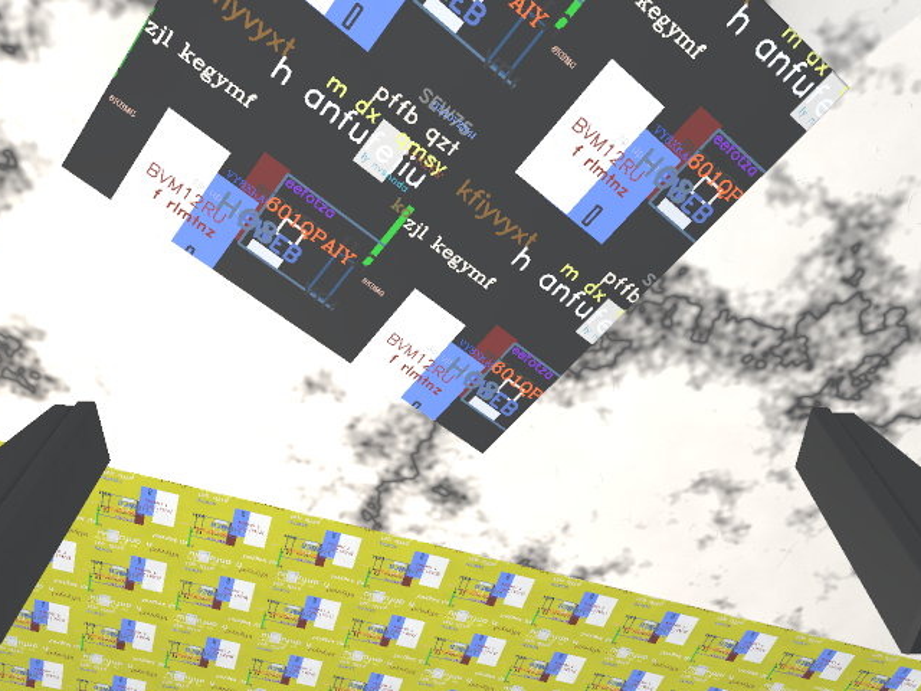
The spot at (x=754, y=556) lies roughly 405 mm from the fingertips.
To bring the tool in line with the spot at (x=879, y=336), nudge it right.
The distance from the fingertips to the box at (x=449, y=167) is 169 mm.
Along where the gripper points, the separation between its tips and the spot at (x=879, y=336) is 256 mm.
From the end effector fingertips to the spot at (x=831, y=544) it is 418 mm.
